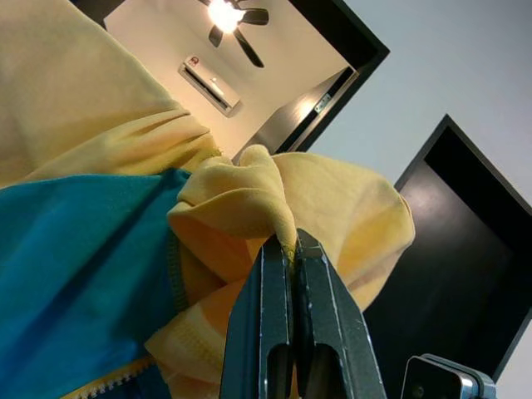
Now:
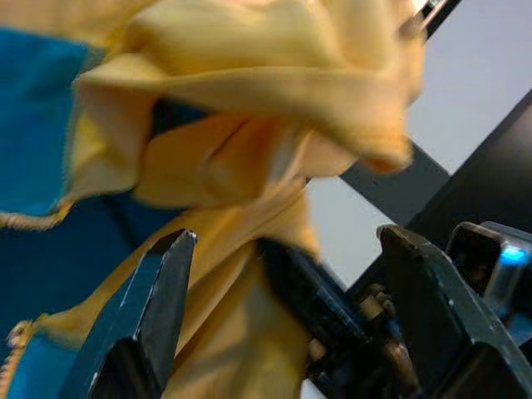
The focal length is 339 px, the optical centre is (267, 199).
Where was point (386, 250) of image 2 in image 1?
on the gripper
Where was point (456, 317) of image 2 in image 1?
on the gripper
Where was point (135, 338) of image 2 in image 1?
on the gripper
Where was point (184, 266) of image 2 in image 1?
on the gripper
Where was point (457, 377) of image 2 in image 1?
on the gripper
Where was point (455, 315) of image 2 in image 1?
on the gripper
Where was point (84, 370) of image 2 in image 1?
on the gripper
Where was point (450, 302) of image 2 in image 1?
on the gripper
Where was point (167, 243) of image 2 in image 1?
on the gripper
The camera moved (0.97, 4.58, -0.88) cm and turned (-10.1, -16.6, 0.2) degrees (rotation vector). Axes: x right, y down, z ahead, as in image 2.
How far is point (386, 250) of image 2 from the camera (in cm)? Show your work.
In image 1: it moves with the camera, so can't triangulate
Estimated depth ≈ 10.8 cm
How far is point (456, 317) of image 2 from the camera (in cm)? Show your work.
In image 1: it moves with the camera, so can't triangulate
Estimated depth ≈ 6.9 cm
